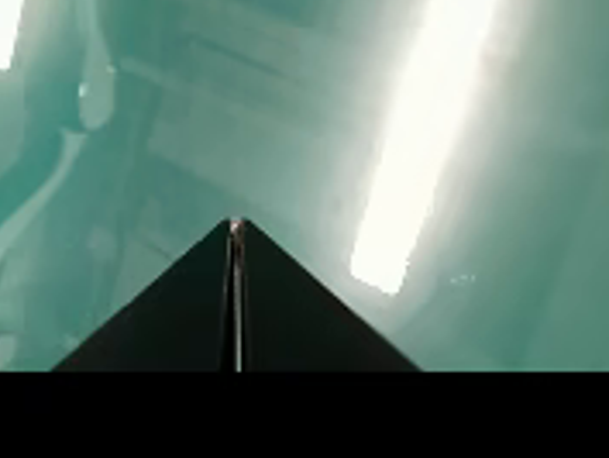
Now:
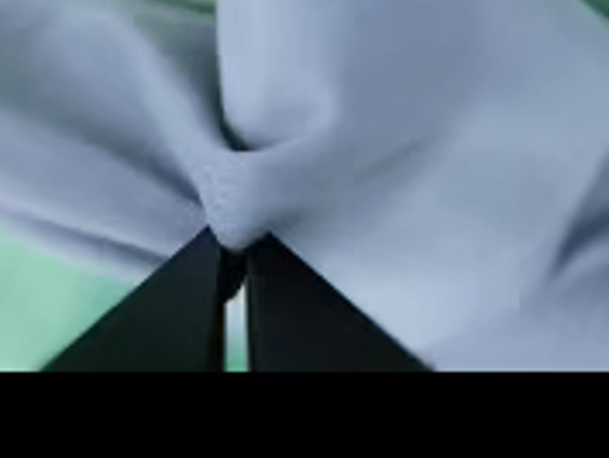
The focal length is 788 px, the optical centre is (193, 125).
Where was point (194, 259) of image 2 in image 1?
on the gripper
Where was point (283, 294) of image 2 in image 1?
on the gripper
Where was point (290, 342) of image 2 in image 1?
on the gripper
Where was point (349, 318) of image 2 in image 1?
on the gripper
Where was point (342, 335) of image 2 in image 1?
on the gripper
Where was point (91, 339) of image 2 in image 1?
on the gripper
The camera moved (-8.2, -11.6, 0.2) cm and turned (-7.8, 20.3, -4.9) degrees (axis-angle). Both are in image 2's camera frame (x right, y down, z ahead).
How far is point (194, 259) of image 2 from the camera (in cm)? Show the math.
Match in image 1: it moves with the camera, so can't triangulate
Estimated depth ≈ 14.2 cm
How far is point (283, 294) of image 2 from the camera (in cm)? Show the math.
Match in image 1: it moves with the camera, so can't triangulate
Estimated depth ≈ 12.7 cm
